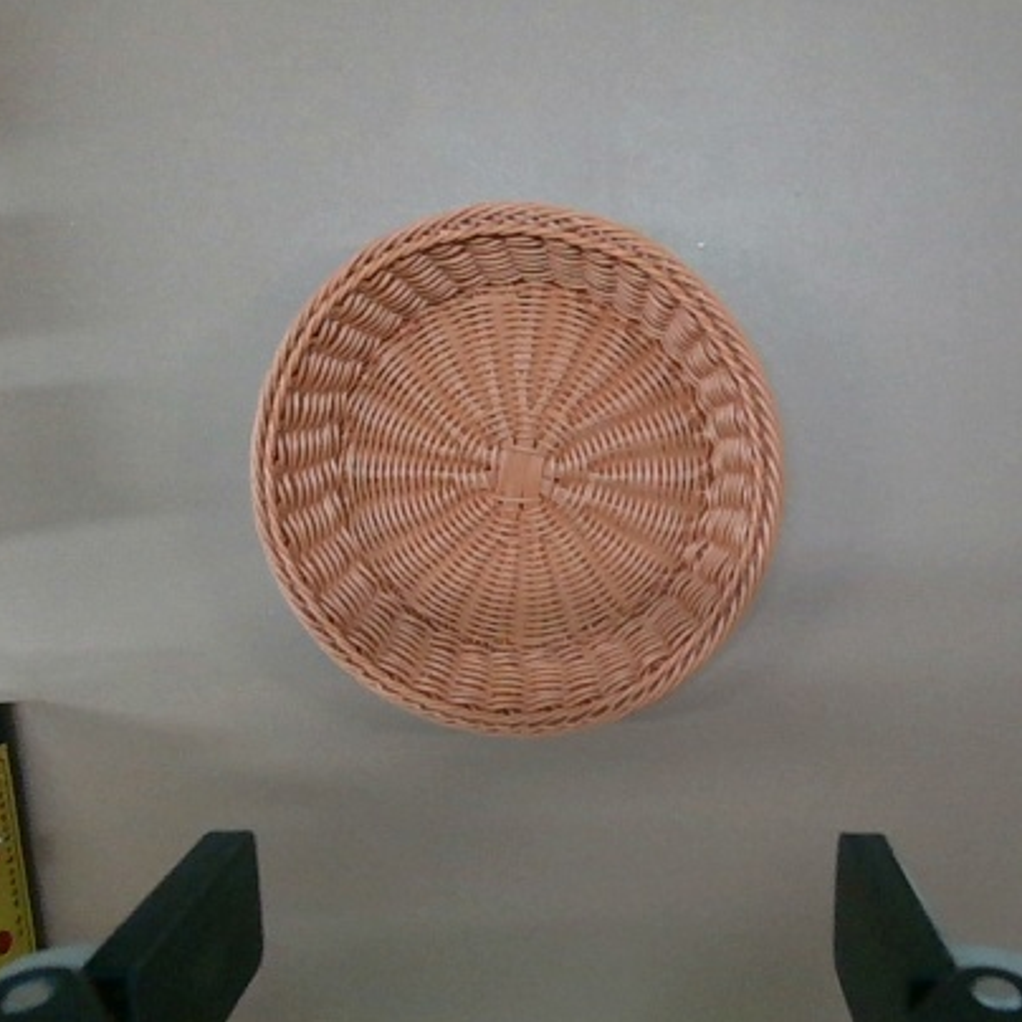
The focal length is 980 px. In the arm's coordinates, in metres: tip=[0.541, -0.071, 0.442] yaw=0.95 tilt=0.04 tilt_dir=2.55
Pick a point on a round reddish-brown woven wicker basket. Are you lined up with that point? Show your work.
Round reddish-brown woven wicker basket: at (517, 443)
Going straight down, the gripper lands at: (605, 528)
Offset right in the image ~ -0.052 m
Offset up in the image ~ 0.052 m
Image right, in the arm's axes = (cos(yaw), sin(yaw)) = (cos(0.95), sin(0.95)) = (0.582, 0.813)
Image up, in the arm's axes = (-sin(yaw), cos(yaw)) = (-0.813, 0.582)
Move = offset right * image right + offset up * image up = -0.052 * (0.582, 0.813) + 0.052 * (-0.813, 0.582) = (-0.073, -0.012) m
Goal = tip + move = (0.541, -0.071) + (-0.073, -0.012) = (0.468, -0.083) m
Length of the move = sqrt((-0.073)**2 + (-0.012)**2) = 0.074 m
Lined up (within 0.02 m)? 0.074 >= 0.02, so no
